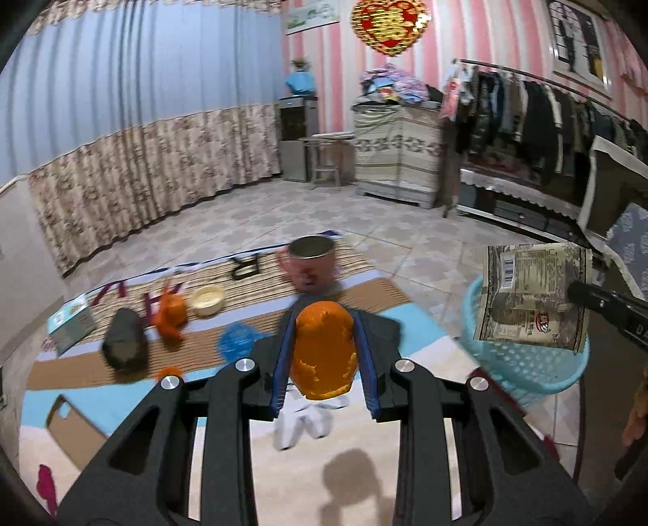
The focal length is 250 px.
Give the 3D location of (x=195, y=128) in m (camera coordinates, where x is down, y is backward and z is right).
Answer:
(-1.281, -2.002, -1.266)

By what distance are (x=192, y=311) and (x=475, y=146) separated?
1.906 m

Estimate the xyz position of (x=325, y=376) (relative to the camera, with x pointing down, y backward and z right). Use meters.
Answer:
(0.057, -0.109, 0.001)

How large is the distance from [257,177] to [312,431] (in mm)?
2936

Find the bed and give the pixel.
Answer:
(287, 482)

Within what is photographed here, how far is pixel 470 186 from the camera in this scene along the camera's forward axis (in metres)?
1.747

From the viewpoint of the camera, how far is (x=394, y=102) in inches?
66.94

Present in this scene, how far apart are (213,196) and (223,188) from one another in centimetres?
14.8

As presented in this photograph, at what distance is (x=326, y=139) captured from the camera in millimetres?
2155

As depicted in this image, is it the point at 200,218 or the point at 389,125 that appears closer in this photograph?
the point at 389,125

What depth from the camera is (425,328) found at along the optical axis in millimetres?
310

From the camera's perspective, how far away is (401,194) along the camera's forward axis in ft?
6.753

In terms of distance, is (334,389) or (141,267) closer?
(334,389)

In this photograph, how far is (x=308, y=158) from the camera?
8.746ft

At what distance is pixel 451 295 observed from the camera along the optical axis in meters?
1.056

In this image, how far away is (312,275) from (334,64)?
2.840 meters

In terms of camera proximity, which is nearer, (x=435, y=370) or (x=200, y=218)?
(x=435, y=370)

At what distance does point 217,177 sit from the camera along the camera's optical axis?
2.431 metres
